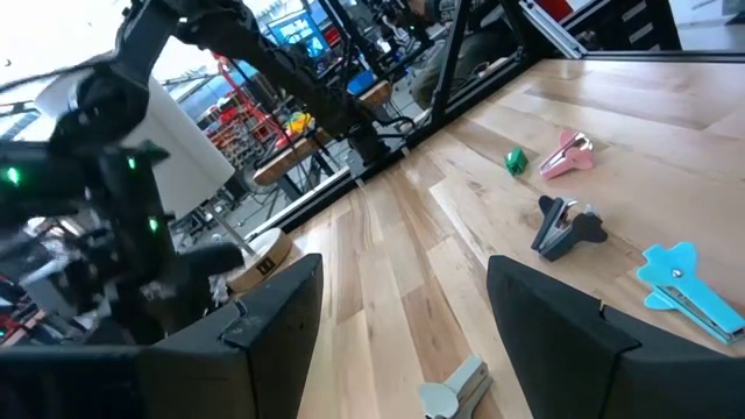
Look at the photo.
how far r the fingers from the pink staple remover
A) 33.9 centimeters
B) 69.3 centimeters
A
